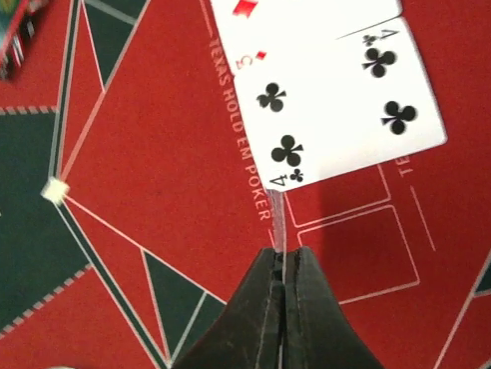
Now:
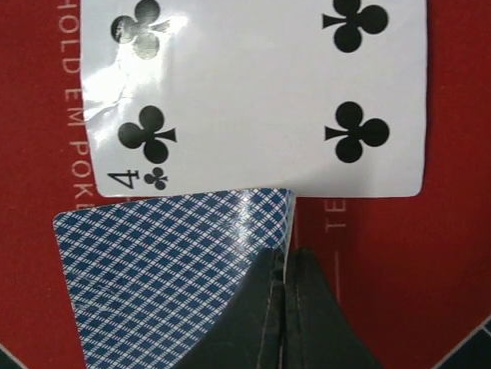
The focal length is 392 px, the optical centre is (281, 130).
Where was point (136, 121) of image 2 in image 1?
[279, 145]
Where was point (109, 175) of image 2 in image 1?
[270, 181]
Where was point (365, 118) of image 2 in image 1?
[401, 107]
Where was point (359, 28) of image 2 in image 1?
[382, 64]
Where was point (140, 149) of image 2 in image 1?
[285, 161]
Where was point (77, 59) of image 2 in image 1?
[240, 122]
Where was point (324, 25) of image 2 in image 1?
[364, 68]
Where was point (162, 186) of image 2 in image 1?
[301, 179]
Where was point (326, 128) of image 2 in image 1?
[382, 118]
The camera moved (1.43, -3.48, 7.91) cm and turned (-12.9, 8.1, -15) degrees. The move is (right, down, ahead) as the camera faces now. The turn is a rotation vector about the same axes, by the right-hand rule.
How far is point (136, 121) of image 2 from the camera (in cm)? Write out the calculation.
Same point in image 1: (279, 145)
Lens distortion: small
Without the rotation = (279, 145) rotated by (12.9, -8.1, 15) degrees = (231, 48)
Parallax in x = 231 - 136 = 95 px
Pixels from centre = 231 - 281 = -50 px
Depth = (focal length * move right - pixels from centre * move ahead) / parallax = (392 * 1.43 - (-50) * 7.91) / 95 = (560.56 - (-395.5)) / 95 = 956.06 / 95 = 10.1 cm
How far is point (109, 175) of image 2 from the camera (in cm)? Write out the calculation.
Same point in image 1: (270, 181)
Lens distortion: small
Without the rotation = (270, 181) rotated by (12.9, -8.1, 15) degrees = (213, 81)
Parallax in x = 213 - 109 = 104 px
Pixels from centre = 213 - 281 = -68 px
Depth = (focal length * move right - pixels from centre * move ahead) / parallax = (392 * 1.43 - (-68) * 7.91) / 104 = (560.56 - (-537.88)) / 104 = 1098.44 / 104 = 10.6 cm
